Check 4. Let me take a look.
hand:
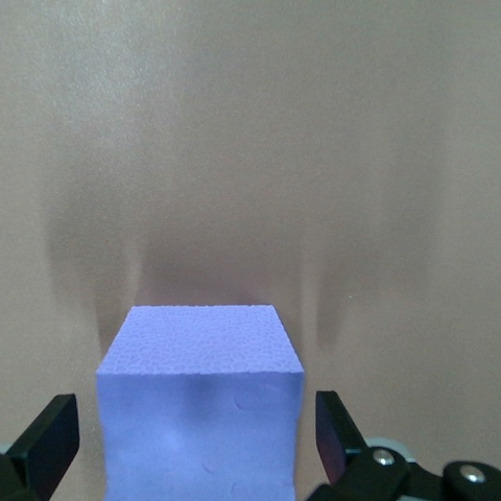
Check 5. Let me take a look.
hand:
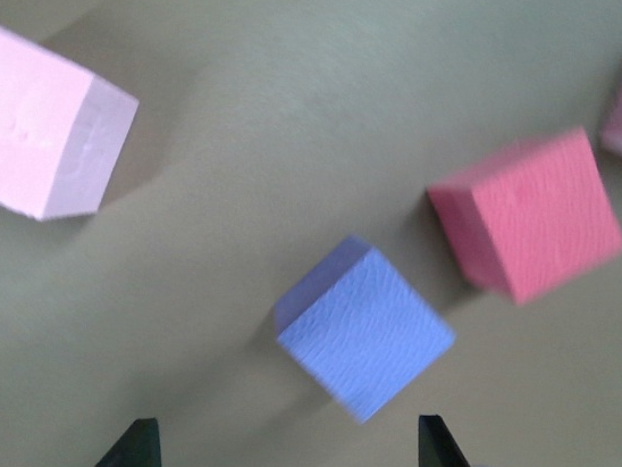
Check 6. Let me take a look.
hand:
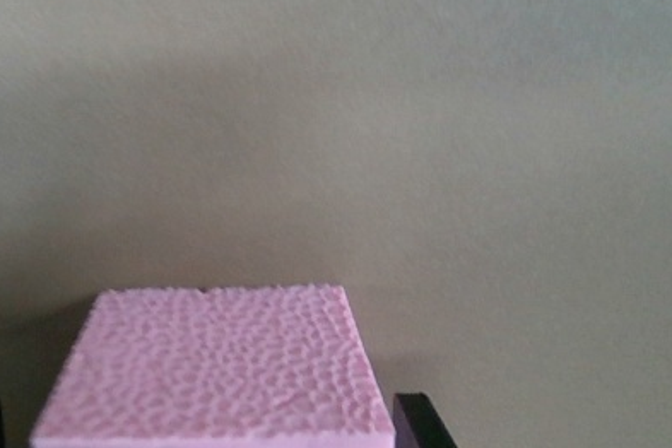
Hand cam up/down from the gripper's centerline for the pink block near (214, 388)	up
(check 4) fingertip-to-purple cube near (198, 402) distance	50 mm
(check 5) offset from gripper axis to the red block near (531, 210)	110 mm to the right, 79 mm up
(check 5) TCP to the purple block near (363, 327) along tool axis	40 mm
